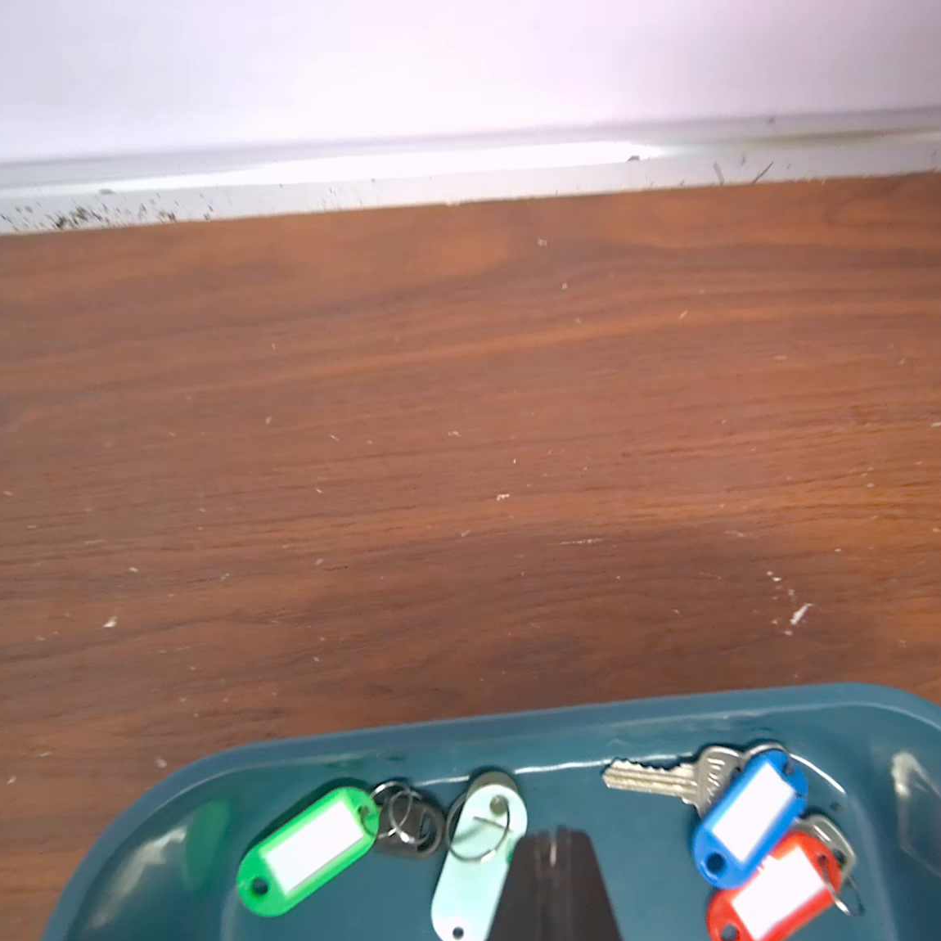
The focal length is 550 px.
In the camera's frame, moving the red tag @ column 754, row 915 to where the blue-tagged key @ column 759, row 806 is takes 0.00 meters to the right, 0.03 meters up and 0.01 meters forward.
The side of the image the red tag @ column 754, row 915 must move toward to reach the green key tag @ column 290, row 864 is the left.
